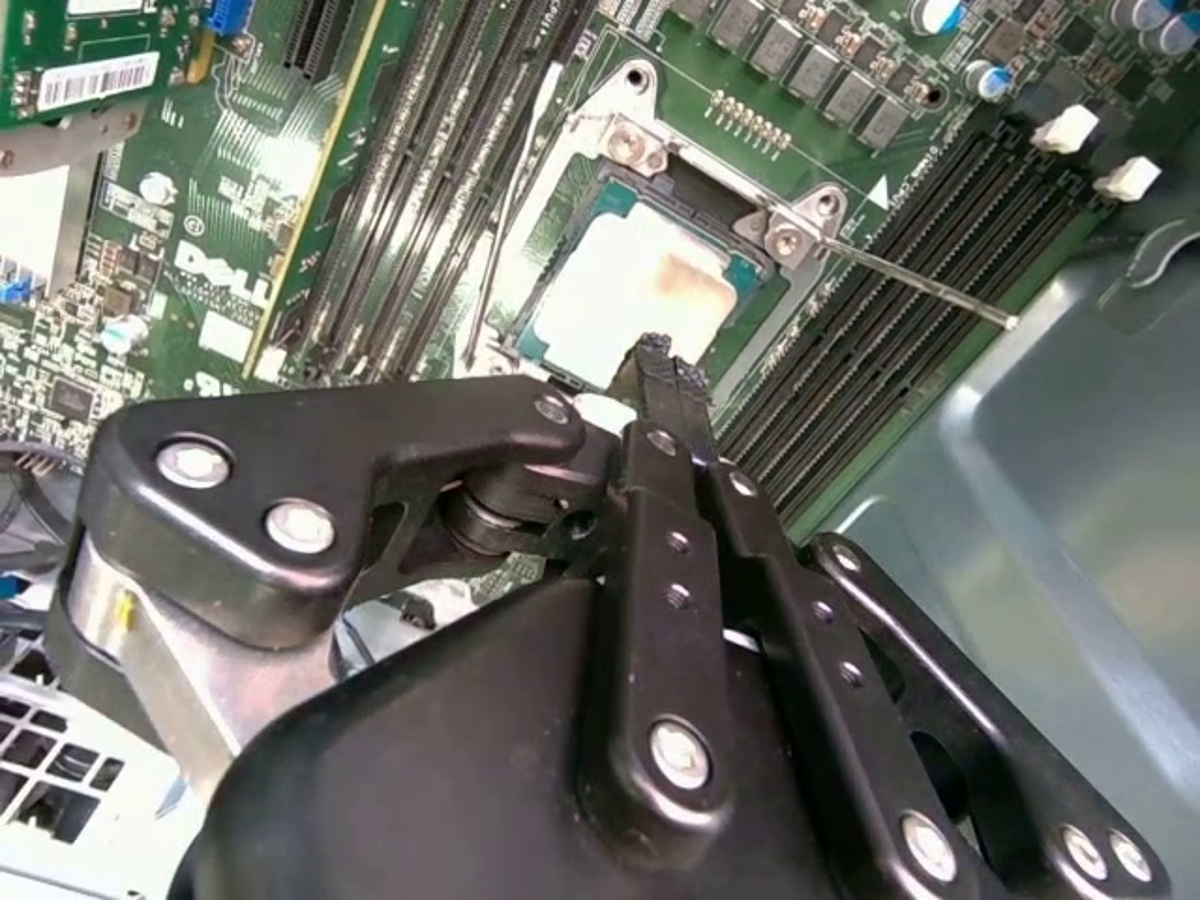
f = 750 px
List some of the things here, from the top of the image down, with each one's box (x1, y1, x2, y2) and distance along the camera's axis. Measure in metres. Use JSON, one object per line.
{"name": "green expansion card", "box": [0, 0, 1200, 534], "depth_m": 0.169}
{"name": "black memory slot", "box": [369, 0, 578, 379], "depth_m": 0.168}
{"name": "green expansion card", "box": [0, 0, 208, 129], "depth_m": 0.120}
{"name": "black memory slot", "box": [304, 2, 456, 345], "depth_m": 0.198}
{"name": "black memory slot", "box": [722, 135, 990, 459], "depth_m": 0.198}
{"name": "black memory slot", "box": [741, 156, 1007, 474], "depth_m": 0.184}

